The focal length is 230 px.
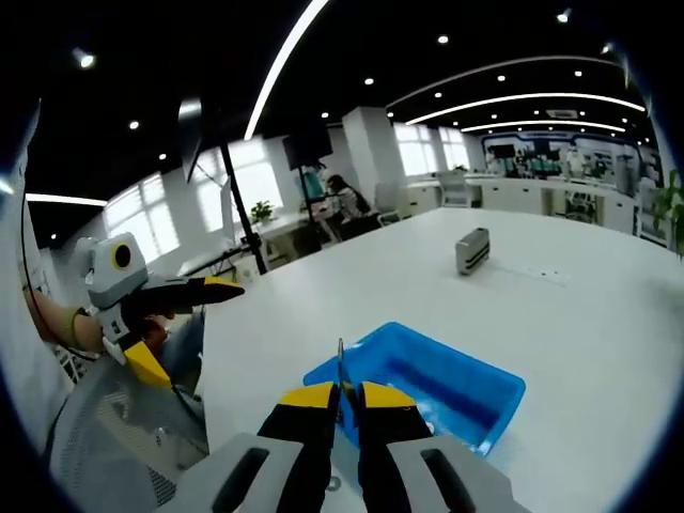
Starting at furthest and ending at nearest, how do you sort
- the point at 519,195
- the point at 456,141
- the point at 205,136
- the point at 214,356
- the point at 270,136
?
the point at 456,141
the point at 270,136
the point at 519,195
the point at 205,136
the point at 214,356

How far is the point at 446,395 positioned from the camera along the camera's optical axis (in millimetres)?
185

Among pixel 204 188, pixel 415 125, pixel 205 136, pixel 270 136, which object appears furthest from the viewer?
pixel 415 125

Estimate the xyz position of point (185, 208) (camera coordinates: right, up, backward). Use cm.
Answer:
(-287.0, 116.0, -318.9)

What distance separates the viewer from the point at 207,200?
3381 millimetres

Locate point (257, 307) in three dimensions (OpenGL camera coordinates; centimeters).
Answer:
(-20.6, -7.9, -49.6)

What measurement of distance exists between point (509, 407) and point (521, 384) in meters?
0.023

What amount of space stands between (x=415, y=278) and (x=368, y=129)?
3.743 meters

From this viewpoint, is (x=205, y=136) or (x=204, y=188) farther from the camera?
(x=204, y=188)

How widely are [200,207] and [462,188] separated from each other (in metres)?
4.171

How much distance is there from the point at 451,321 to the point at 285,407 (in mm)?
287

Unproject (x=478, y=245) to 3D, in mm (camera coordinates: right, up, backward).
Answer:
(266, 56, -393)

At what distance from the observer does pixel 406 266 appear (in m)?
0.511

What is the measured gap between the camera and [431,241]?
632 millimetres

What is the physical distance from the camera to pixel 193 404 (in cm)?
21.7

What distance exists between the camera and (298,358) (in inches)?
11.96

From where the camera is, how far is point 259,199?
12.669 feet

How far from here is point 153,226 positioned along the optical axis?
2909 mm

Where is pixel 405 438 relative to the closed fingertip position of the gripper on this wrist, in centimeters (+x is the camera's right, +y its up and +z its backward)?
(1.5, 1.0, 7.0)

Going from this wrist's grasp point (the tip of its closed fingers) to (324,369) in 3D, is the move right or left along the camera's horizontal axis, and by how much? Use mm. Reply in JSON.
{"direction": "left", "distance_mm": 25}

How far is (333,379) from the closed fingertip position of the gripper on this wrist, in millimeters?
101

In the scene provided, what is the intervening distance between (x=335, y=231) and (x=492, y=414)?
229.1 cm

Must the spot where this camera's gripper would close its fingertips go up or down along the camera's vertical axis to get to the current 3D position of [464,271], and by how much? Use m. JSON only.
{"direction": "up", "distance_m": 0.065}

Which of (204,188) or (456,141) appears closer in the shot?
(204,188)

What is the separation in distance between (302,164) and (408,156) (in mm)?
3923

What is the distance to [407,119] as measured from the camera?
428.1 cm

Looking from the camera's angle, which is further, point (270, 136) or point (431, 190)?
point (270, 136)
